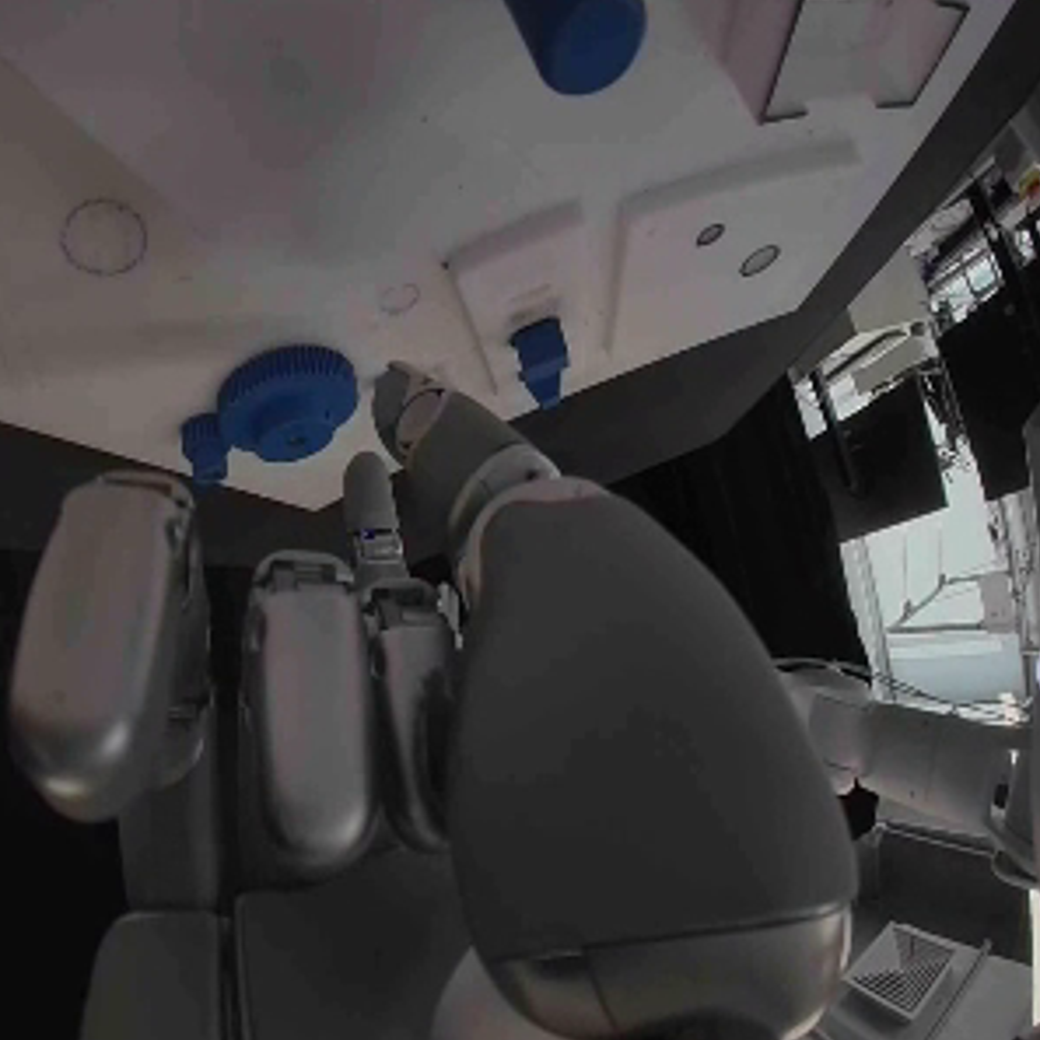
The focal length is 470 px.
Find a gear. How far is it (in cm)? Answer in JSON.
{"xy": [278, 400], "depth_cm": 17.1}
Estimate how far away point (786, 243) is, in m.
0.18
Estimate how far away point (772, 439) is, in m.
1.26
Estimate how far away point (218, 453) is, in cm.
17.9
